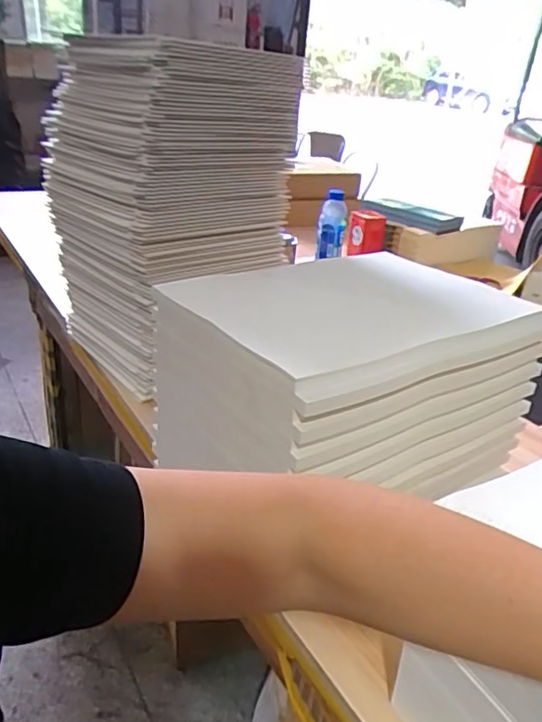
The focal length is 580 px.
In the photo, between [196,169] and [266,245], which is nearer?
[196,169]

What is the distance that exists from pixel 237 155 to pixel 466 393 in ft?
1.523

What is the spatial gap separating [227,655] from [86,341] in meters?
0.846

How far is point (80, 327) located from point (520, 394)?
72.0 cm

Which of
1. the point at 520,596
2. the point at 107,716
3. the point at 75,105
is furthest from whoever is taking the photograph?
the point at 107,716

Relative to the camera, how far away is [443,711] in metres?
0.424

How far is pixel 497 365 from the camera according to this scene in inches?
24.61

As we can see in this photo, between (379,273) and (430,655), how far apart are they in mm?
456

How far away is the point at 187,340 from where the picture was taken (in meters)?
0.604

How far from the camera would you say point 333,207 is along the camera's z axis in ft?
4.678

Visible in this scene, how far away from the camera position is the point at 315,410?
465mm

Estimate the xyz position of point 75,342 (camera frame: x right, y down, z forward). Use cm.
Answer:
(-35.6, -3.3, 105.4)

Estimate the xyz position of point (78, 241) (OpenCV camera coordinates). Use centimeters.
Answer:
(-30.4, -18.8, 91.3)

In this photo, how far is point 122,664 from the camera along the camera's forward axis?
134.6 cm

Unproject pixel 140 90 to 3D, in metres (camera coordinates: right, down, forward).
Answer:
(-0.169, -0.351, 0.751)

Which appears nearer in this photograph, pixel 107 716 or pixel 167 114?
pixel 167 114

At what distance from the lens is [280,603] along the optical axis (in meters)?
0.328

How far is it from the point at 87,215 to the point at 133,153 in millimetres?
136

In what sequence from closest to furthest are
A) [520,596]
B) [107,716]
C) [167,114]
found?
[520,596]
[167,114]
[107,716]

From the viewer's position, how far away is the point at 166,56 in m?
0.713

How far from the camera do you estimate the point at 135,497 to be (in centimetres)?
29.6

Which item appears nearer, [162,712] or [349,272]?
[349,272]

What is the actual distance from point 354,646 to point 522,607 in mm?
294
